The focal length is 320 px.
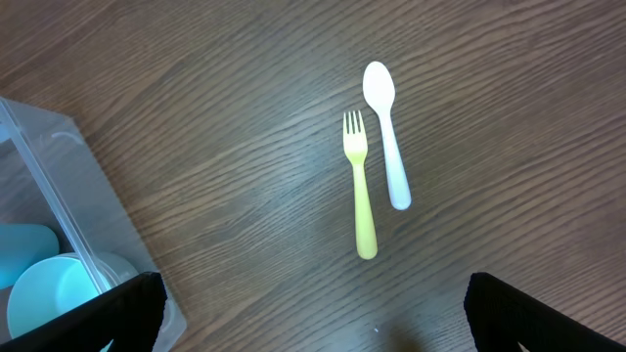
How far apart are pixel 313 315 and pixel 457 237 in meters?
0.18

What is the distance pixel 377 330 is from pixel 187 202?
26.1 centimetres

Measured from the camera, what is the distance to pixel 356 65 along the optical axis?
1.153ft

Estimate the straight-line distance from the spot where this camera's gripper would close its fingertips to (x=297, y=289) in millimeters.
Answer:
283

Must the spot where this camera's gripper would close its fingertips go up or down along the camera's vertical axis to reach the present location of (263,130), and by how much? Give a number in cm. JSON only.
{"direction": "up", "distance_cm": 8.5}

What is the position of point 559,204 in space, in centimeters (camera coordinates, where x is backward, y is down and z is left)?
(-33.4, 3.2, -26.5)

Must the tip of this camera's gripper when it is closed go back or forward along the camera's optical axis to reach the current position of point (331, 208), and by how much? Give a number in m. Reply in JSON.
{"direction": "forward", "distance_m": 0.261}

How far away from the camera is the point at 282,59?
359 millimetres

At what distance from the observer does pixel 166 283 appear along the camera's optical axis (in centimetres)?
37.4

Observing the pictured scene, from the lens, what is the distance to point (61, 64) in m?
0.38

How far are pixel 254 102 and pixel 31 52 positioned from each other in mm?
288

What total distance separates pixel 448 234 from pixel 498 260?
0.196 ft

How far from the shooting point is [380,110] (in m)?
0.34

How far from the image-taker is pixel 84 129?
0.38 meters

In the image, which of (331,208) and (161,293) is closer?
(161,293)

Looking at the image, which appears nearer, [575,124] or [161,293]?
[161,293]

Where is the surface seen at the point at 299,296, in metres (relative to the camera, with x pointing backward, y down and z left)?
(-0.360, 0.139, 0.012)

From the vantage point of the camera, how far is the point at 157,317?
9.3cm

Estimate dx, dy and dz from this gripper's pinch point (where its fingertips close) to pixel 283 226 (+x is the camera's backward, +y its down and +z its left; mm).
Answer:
(-266, 24, 30)

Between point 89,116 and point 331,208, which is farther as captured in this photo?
point 89,116

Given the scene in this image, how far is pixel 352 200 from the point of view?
0.35m

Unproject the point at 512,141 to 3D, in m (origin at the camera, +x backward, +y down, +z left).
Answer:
(-0.337, -0.036, -0.216)

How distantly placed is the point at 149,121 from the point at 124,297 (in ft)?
1.13

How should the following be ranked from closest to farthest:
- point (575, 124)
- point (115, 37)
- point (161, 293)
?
point (161, 293), point (575, 124), point (115, 37)

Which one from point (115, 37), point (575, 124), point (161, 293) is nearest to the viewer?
point (161, 293)

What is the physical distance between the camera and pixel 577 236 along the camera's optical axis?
33.3cm

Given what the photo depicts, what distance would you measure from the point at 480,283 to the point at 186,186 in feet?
1.12
